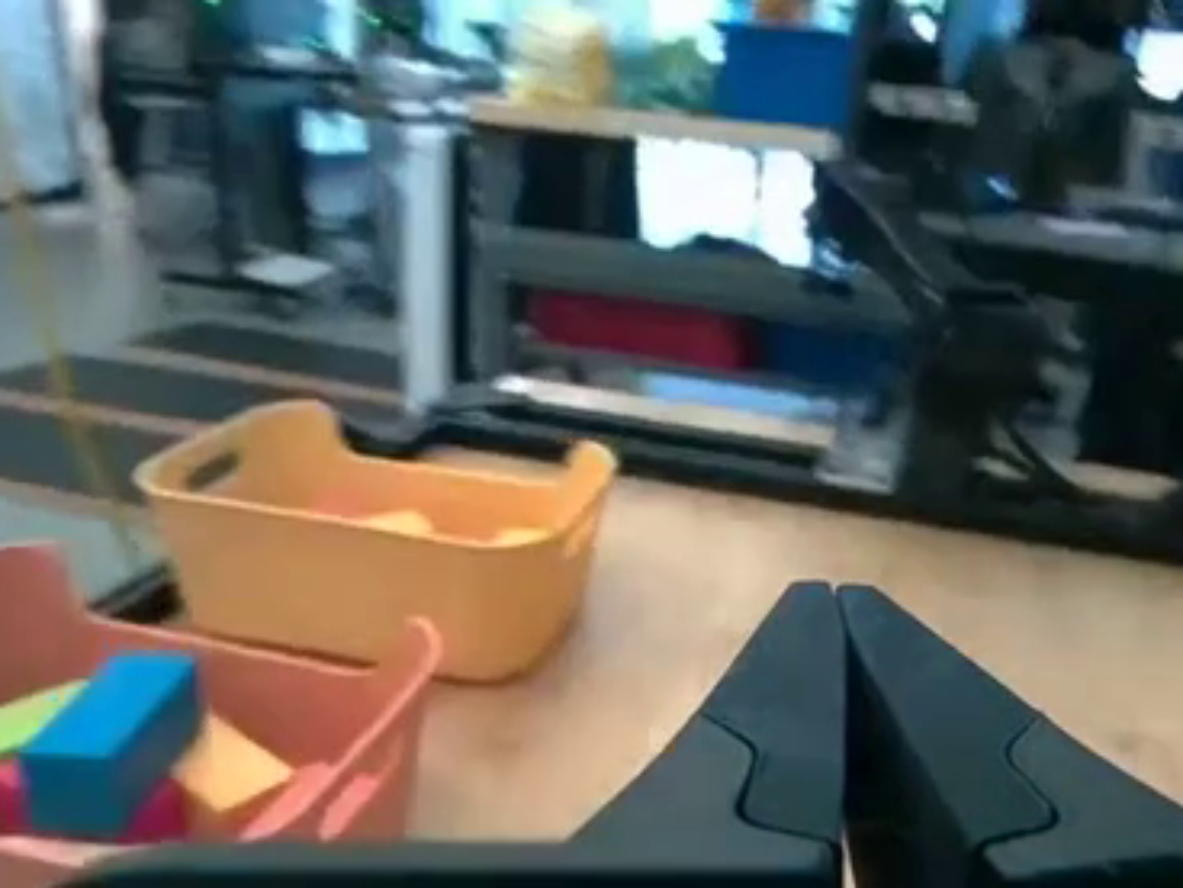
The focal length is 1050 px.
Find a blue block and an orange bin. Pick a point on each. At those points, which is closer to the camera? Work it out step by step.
Blue block: at (107, 748), depth ≈ 32.3 cm
Orange bin: at (300, 580), depth ≈ 46.6 cm
Compare the depths: 32.3 < 46.6
Closer: blue block
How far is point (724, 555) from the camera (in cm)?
63.5
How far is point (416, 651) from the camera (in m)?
0.372
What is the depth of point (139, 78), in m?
4.481
